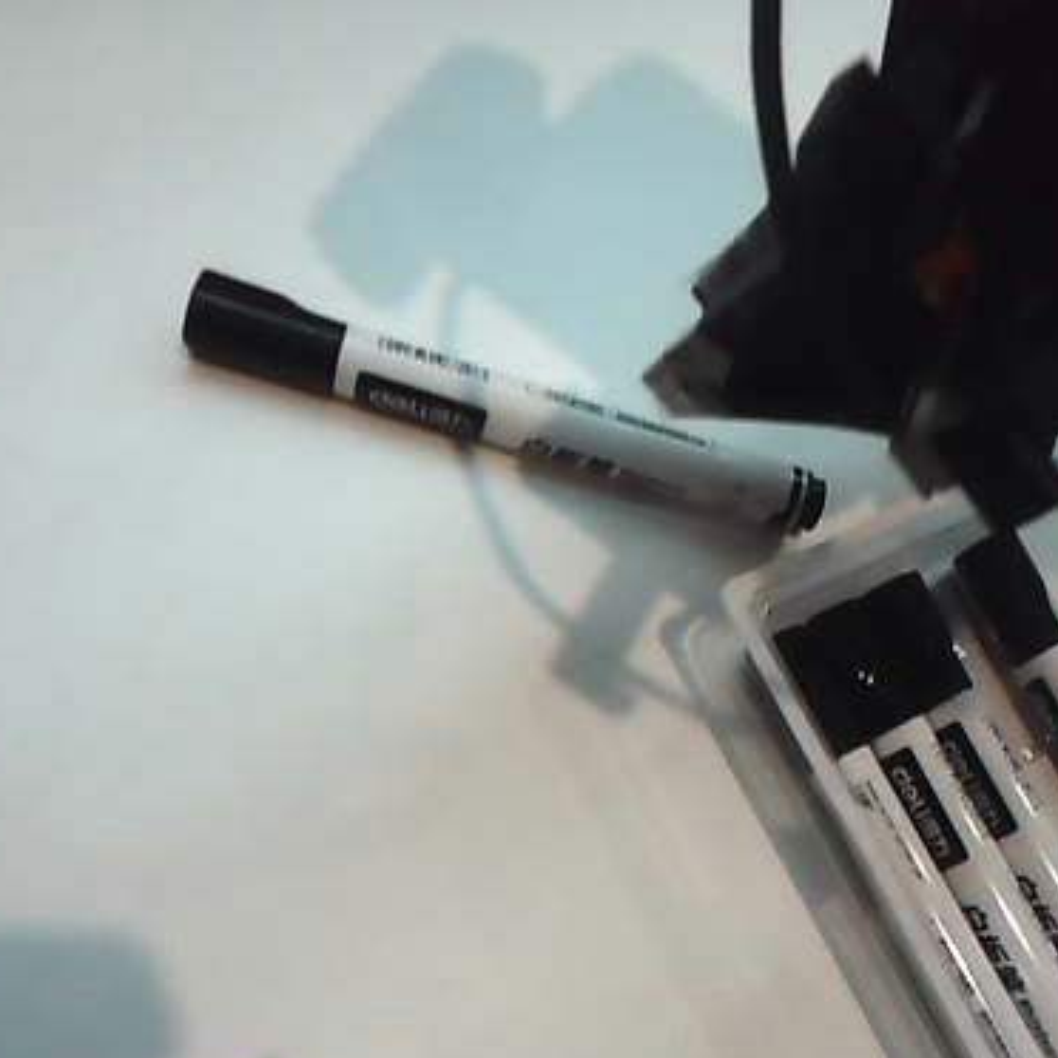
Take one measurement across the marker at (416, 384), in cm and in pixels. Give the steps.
Actual span: about 14.1 cm
Opposite edges: (189, 308), (817, 519)
Span in pixels = sqrt((817 - 189)^2 + (519 - 308)^2) = 662 px
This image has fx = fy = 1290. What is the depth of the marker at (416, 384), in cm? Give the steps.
Depth = focal length * actual span / span in pixels = 1290 * 14.1 / 662 = 27.5 cm
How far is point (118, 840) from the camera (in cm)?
24.0
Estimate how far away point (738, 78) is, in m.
0.35
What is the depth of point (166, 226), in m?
0.28
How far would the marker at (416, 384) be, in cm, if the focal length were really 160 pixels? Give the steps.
Depth = focal length * actual span / span in pixels = 160 * 14.1 / 662 = 3.4 cm
